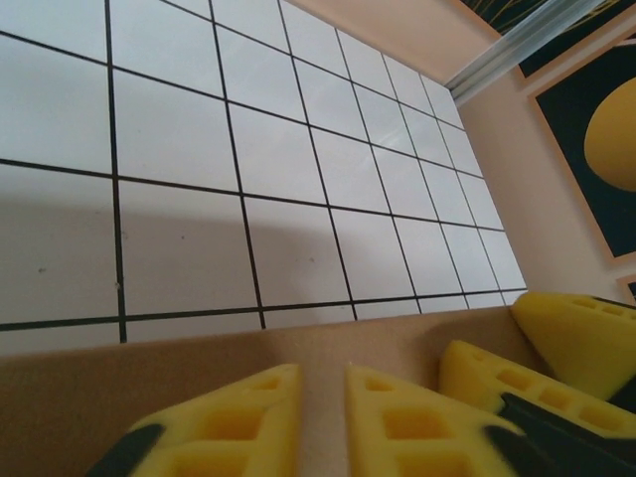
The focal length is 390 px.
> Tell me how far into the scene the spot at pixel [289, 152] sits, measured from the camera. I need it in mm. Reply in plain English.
The z-distance from the camera to the spot at pixel [289, 152] is 396 mm.
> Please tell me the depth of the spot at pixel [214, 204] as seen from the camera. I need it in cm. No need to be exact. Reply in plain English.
Seen from the camera, the spot at pixel [214, 204] lies at a depth of 32 cm.
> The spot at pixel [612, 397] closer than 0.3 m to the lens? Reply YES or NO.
YES
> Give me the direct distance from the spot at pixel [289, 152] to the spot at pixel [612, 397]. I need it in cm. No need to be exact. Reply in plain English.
Going straight from the spot at pixel [289, 152] to the spot at pixel [612, 397] covers 32 cm.
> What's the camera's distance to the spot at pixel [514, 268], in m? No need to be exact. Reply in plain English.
The camera is separated from the spot at pixel [514, 268] by 0.62 m.
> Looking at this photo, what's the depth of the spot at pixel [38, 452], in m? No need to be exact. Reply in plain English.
The spot at pixel [38, 452] has a depth from the camera of 0.07 m.
